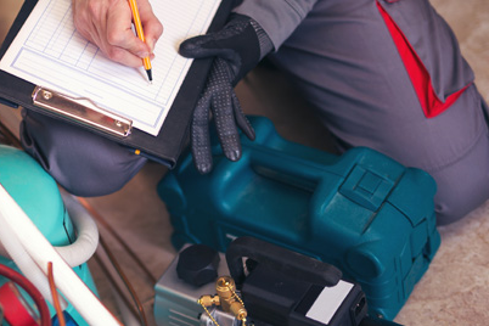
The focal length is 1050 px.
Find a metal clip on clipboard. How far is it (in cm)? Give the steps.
Location: (82, 112)
Opposite edges: (33, 93), (130, 130)
Size in pixels = √((130 − 33)² + (130 − 93)²) = 104 px
Real size ≈ 11.6 cm
Distance from the camera = focal length × real size / size in pixels = 1050 × 11.6 / 104 = 117.1 cm
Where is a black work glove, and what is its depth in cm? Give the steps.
Location: (221, 86)
Opposite edges: (208, 172), (232, 13)
Size in pixels = √((232 − 208)² + (172 − 13)²) = 161 px
Real size ≈ 19.0 cm
Distance from the camera = focal length × real size / size in pixels = 1050 × 19.0 / 161 = 123.9 cm
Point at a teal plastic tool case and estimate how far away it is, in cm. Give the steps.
Location: (314, 209)
Opposite edges: (166, 178), (438, 239)
Size in pixels = √((438 − 166)² + (239 − 178)²) = 279 px
Real size ≈ 33.6 cm
Distance from the camera = focal length × real size / size in pixels = 1050 × 33.6 / 279 = 126.5 cm
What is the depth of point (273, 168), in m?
1.277
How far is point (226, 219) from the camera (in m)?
1.300
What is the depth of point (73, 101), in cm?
117.0
